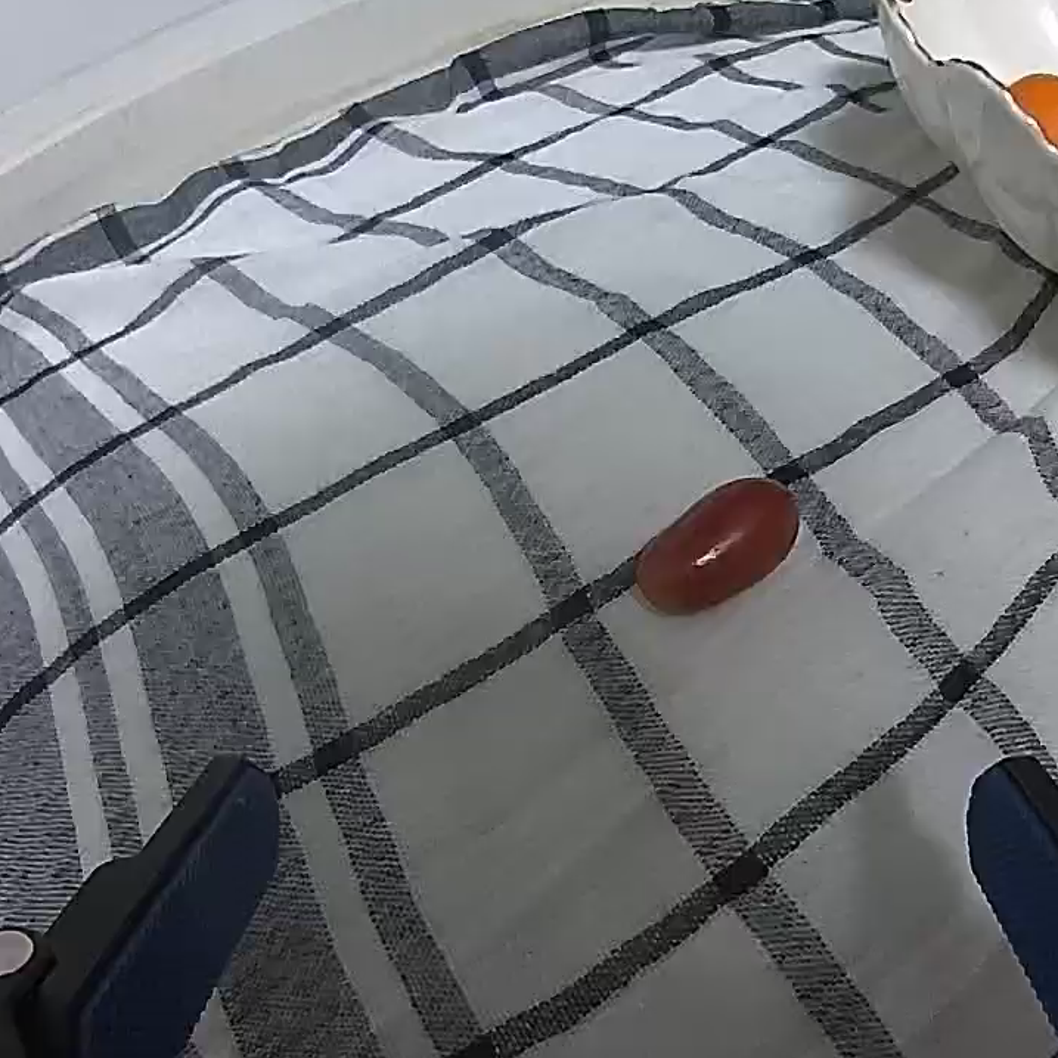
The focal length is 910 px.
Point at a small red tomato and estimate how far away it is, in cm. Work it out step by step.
Pixel: (719, 546)
Endpoints: (645, 604), (792, 494)
Size in pixels = √((792 − 645)² + (604 − 494)²) = 184 px
Actual size ≈ 3.5 cm
Depth = focal length × actual size / size in pixels = 910 × 3.5 / 184 = 17.3 cm
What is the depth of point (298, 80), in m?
0.350
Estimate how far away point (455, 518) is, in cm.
19.4
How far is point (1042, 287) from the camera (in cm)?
22.9
